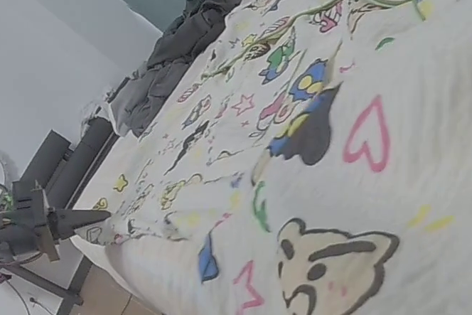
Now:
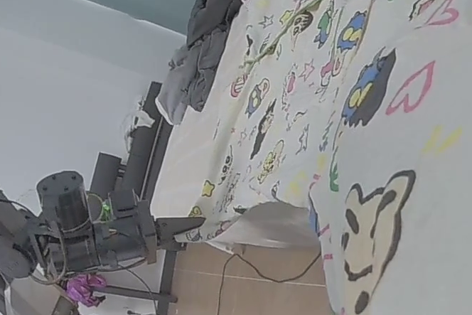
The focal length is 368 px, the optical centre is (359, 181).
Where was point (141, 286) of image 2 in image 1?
[48, 278]
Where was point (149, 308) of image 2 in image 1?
[52, 304]
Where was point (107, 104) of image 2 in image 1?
[77, 82]
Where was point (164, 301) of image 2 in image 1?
[69, 301]
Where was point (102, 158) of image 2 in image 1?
[52, 137]
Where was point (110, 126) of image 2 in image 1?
[71, 106]
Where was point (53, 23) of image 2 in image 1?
out of view
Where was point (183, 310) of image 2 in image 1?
out of view
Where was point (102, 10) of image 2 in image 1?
out of view
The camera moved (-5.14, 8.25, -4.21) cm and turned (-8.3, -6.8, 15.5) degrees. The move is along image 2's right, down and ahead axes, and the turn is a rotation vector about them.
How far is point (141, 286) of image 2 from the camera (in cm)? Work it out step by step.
Same point in image 1: (48, 278)
Lens distortion: too large to triangulate
Depth by eye ≈ 248.9 cm
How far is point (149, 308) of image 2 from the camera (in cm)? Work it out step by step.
Same point in image 1: (52, 304)
Lens distortion: too large to triangulate
Depth by eye ≈ 245.1 cm
